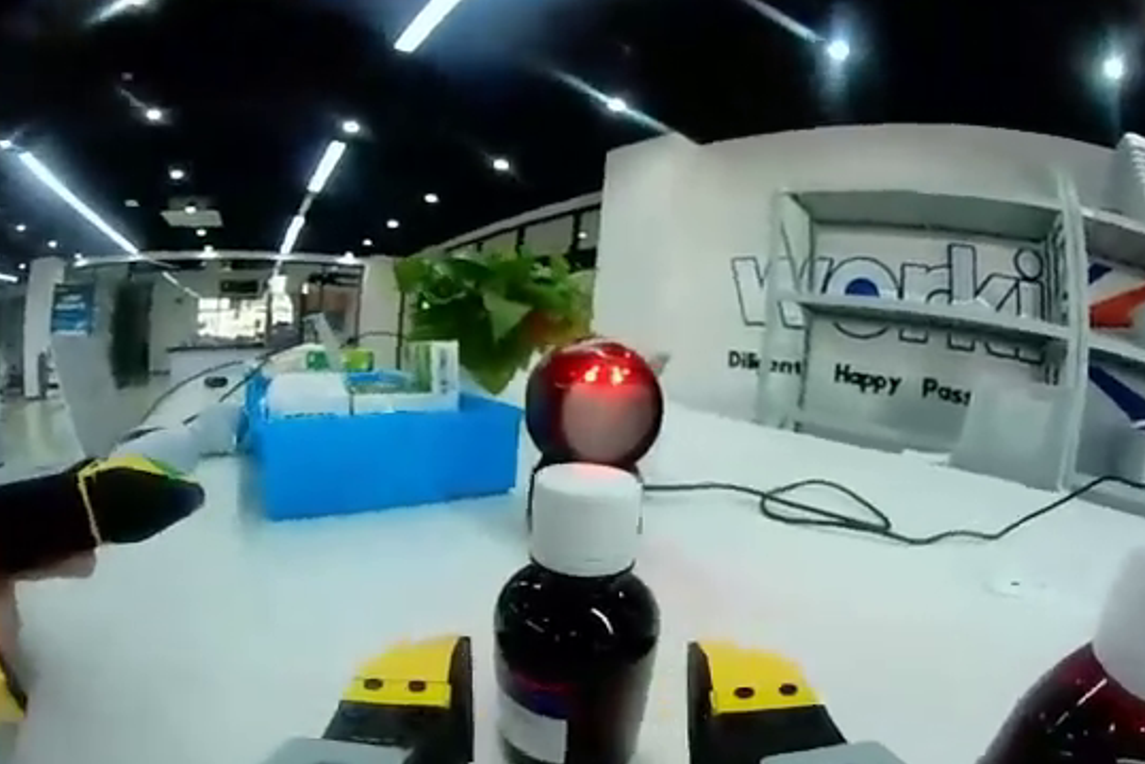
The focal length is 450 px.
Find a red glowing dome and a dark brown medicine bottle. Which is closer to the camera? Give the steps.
Red glowing dome: pixel (592, 399), depth ~ 27.3 cm
Dark brown medicine bottle: pixel (577, 650), depth ~ 10.1 cm
Compare the depths: 10.1 < 27.3
Answer: dark brown medicine bottle
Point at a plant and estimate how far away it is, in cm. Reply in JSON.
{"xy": [492, 309], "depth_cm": 57.8}
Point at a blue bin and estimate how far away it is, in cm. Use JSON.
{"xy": [382, 447], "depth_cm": 31.0}
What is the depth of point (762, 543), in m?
0.323
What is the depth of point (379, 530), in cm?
28.6
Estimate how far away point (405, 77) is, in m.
2.201
